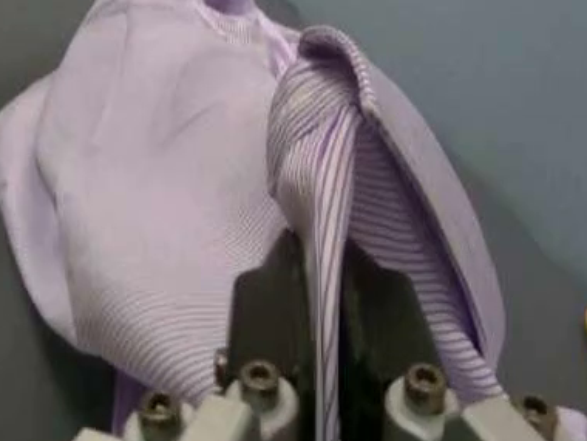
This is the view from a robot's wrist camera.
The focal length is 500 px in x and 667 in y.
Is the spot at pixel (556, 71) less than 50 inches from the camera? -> Yes.
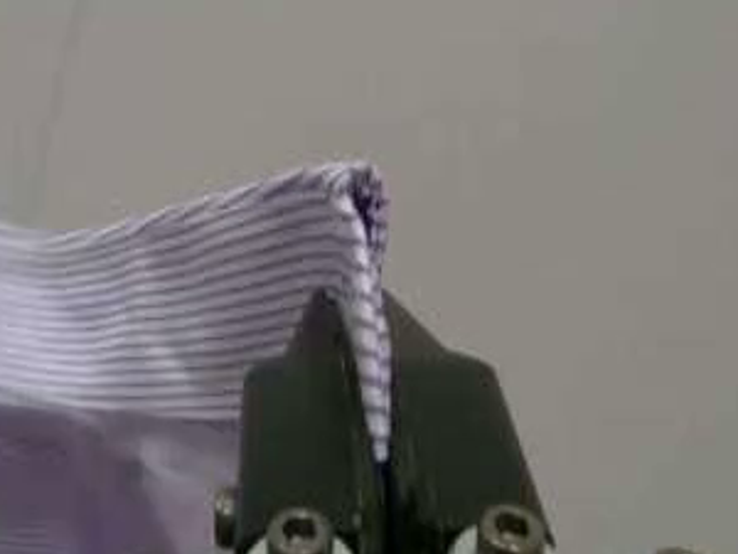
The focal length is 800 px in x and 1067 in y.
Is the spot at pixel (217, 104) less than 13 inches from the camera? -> No.
